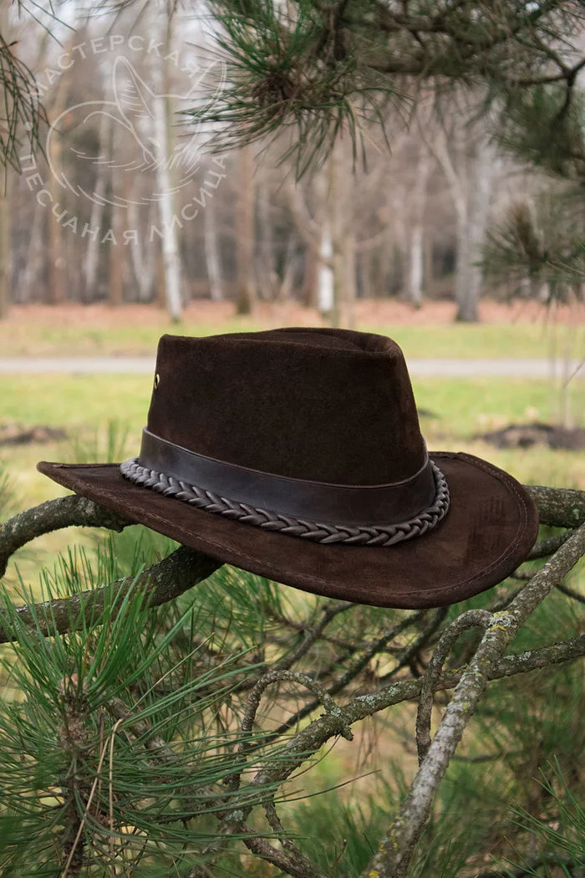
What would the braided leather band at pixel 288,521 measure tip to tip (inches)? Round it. 8
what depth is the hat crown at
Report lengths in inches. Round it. 34
